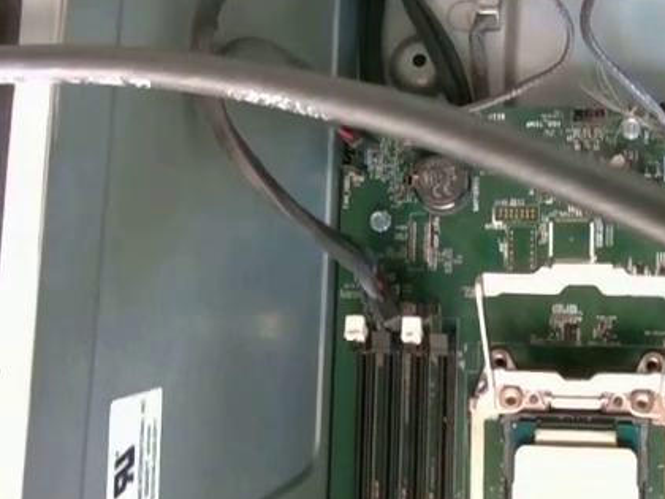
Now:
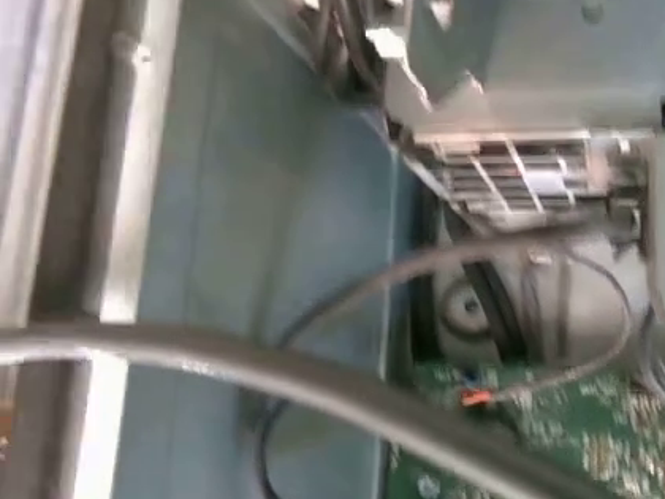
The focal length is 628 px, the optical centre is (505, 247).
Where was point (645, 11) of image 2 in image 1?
out of view
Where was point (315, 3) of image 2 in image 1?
out of view
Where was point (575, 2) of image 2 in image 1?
out of view
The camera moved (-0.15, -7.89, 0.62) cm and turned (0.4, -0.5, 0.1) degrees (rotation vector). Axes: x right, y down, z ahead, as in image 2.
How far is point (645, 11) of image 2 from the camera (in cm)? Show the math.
Same point in image 1: out of view, so can't triangulate
Depth by eye ≈ 14.4 cm
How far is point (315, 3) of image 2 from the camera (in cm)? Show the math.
Same point in image 1: out of view, so can't triangulate
Depth by eye ≈ 14.7 cm
